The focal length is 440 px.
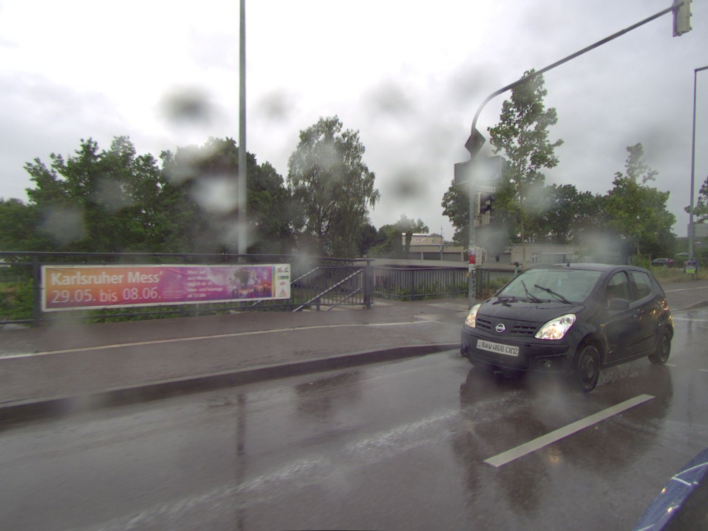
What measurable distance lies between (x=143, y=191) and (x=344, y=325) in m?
29.1

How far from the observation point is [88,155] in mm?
29049

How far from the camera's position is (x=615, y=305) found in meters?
5.41

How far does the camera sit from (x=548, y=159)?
17692 mm

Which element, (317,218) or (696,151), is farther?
(317,218)

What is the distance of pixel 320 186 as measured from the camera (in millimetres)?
42287

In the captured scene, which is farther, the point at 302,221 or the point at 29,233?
the point at 302,221

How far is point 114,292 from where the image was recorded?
8201mm

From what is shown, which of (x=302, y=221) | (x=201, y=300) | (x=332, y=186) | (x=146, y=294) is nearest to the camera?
(x=146, y=294)

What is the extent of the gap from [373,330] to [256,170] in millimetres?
32972

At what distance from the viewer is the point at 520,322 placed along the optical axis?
5294 millimetres

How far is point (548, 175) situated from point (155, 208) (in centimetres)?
2951

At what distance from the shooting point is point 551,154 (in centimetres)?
1778

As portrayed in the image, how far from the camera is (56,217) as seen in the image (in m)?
30.7

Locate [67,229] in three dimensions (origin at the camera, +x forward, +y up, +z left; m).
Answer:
(30.49, 2.44, 20.49)

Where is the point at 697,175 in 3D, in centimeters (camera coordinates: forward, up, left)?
(2705, 517, -2036)

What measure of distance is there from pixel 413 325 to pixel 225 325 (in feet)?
12.6

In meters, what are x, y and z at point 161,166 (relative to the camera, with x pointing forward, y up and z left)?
(36.60, 8.08, 16.43)

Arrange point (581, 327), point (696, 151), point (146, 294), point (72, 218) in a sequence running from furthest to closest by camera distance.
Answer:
point (72, 218), point (696, 151), point (146, 294), point (581, 327)

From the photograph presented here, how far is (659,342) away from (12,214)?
38627mm

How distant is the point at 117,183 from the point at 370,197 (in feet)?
72.5

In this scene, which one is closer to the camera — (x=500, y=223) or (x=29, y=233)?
(x=29, y=233)

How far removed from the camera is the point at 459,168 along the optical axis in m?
13.2
